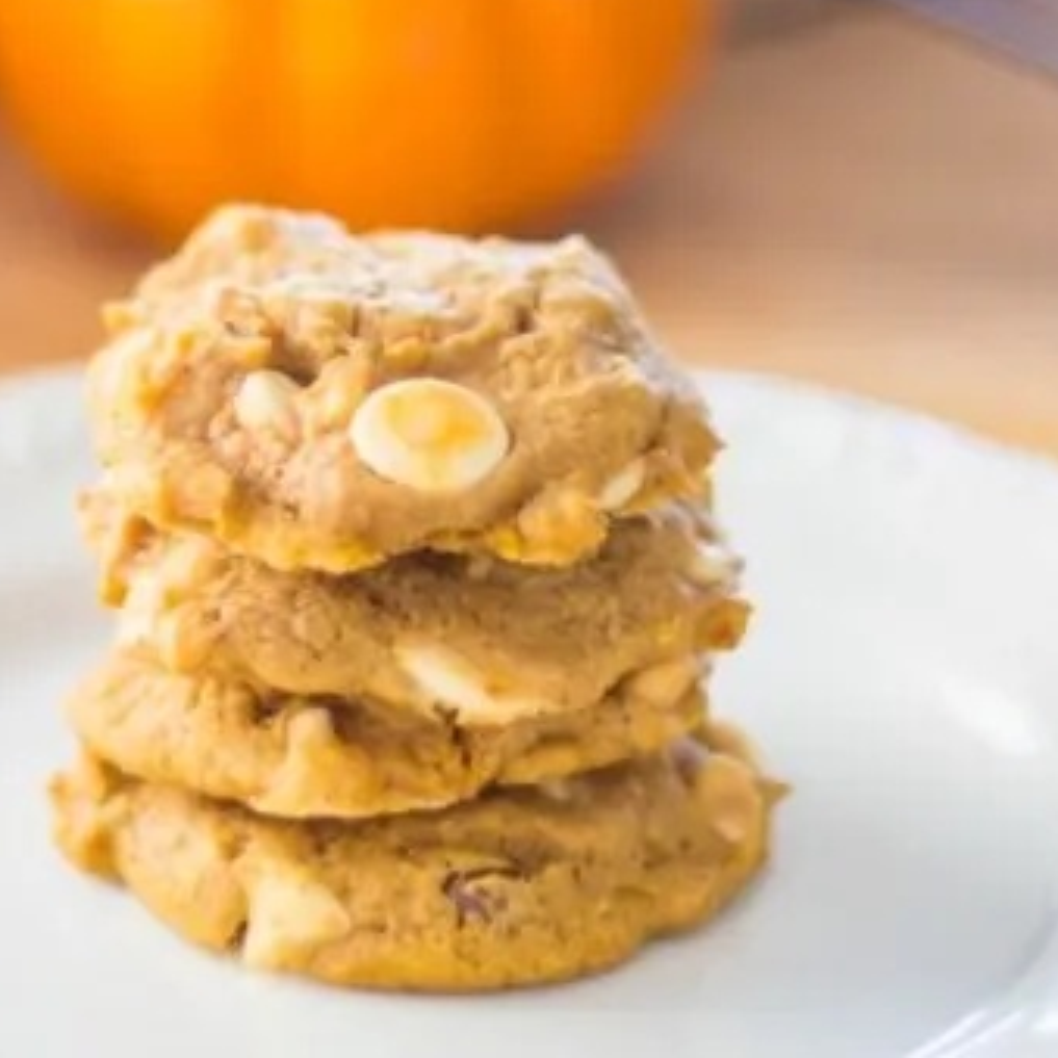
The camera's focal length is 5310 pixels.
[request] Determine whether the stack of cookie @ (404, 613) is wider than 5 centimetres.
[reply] Yes.
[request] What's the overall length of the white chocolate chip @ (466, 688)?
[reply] 1.4 centimetres.
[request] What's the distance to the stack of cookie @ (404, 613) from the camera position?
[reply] 43.6 centimetres.
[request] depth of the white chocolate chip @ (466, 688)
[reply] 43.4 centimetres.
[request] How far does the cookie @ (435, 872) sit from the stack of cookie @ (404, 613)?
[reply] 2.3 centimetres.
